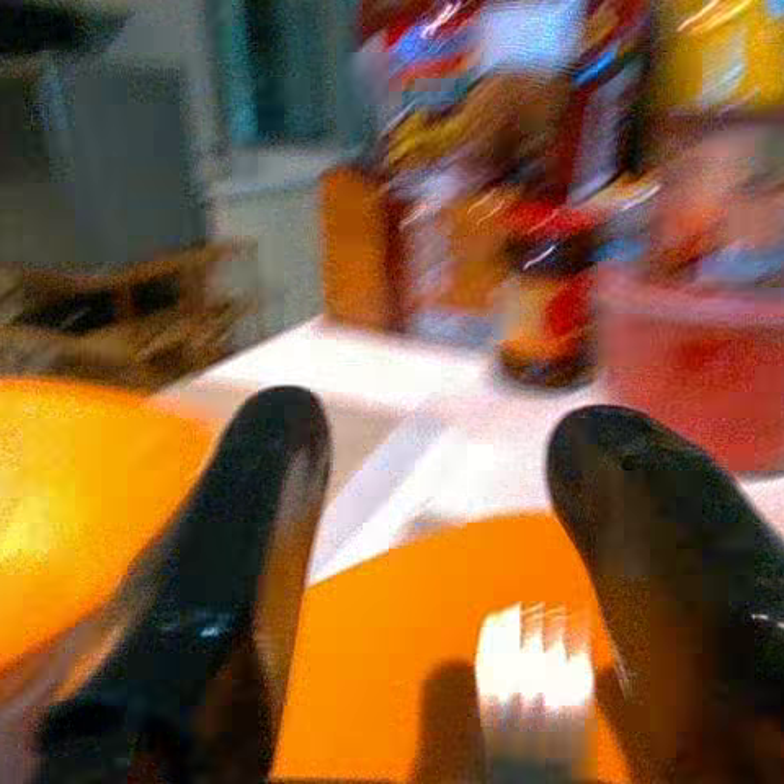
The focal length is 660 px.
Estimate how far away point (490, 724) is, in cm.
14.4
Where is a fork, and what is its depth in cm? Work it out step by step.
Position in the image: (516, 714)
Edge pixels: (479, 694), (592, 694)
Size in the image = 592 - 479 = 113 px
True size ≈ 2.5 cm
Distance = focal length · true size / size in the image = 660 · 2.5 / 113 = 14.6 cm
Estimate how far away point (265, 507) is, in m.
0.068
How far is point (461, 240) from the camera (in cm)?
42.2
